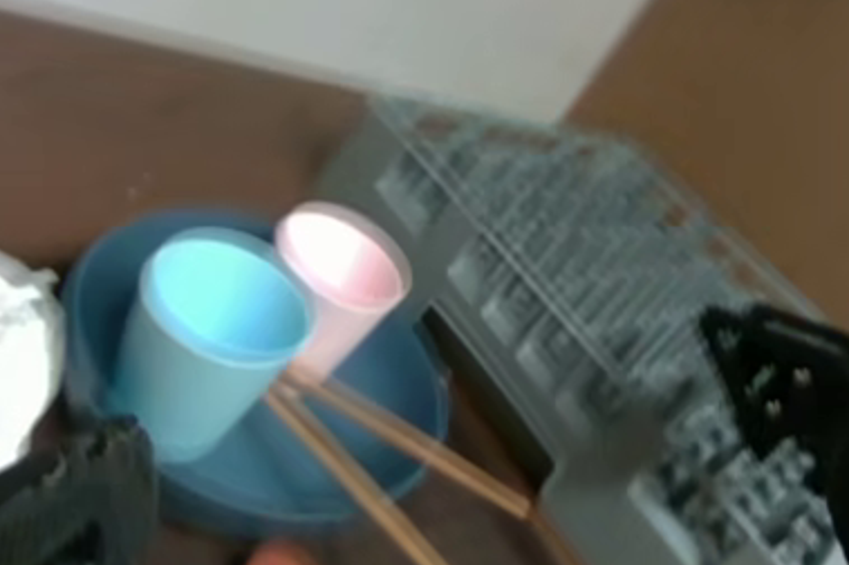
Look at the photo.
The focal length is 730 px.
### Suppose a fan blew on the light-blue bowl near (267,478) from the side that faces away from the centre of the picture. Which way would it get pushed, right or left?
right

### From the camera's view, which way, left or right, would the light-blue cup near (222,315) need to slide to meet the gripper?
right

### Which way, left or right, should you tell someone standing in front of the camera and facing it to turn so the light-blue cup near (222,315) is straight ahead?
right

